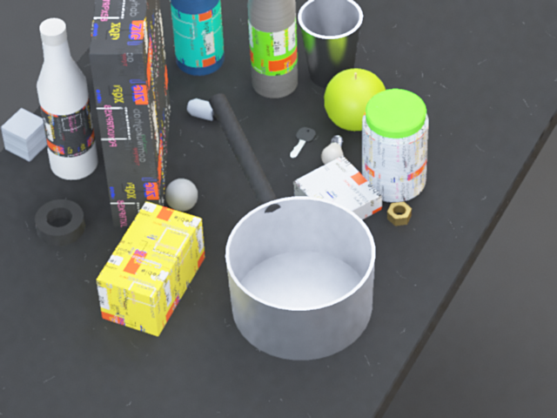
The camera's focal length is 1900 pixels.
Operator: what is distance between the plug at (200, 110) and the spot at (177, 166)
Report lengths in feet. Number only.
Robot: 0.3
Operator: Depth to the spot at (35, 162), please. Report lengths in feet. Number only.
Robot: 7.9
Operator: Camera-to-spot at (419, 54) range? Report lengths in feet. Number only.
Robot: 8.2
